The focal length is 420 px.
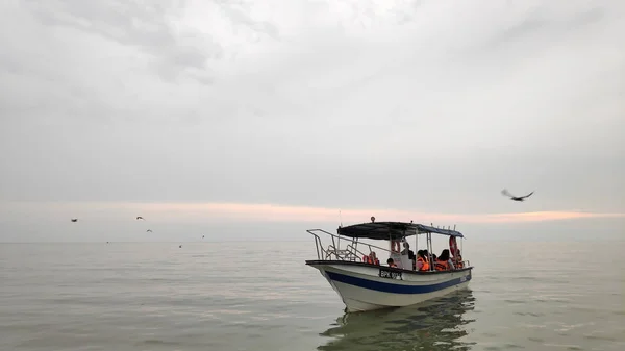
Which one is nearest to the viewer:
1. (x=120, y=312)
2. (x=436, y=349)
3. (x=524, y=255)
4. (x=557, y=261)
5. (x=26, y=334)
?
(x=436, y=349)

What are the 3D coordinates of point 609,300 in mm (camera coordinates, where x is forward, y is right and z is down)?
(20812, 14687, 6173)

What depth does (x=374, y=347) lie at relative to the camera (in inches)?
466

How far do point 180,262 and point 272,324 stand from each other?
43949 mm

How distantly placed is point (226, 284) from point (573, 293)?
21067 millimetres

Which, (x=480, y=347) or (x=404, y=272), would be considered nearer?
(x=480, y=347)

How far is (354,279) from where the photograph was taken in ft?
49.2

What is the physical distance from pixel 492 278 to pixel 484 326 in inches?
758

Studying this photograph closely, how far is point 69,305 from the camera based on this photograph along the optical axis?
19969 millimetres

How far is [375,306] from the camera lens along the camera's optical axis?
16000 millimetres

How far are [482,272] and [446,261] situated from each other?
67.9 ft

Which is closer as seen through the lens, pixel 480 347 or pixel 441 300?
pixel 480 347

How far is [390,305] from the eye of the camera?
16.2 meters

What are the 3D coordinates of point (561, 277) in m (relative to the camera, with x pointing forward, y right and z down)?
(33.19, 19.65, 8.04)

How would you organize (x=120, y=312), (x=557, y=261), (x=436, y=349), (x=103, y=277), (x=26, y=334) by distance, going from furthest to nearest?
(x=557, y=261), (x=103, y=277), (x=120, y=312), (x=26, y=334), (x=436, y=349)

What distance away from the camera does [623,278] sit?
3153 cm

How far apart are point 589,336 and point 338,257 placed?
843 centimetres

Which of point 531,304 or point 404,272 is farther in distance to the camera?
point 531,304

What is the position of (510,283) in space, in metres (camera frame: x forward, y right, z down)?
(28.70, 13.51, 7.38)

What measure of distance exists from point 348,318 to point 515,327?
578 centimetres

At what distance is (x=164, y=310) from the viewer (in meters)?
18.3

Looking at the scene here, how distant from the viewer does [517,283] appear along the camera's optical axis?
28.6 m

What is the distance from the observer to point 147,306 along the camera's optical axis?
64.1 ft
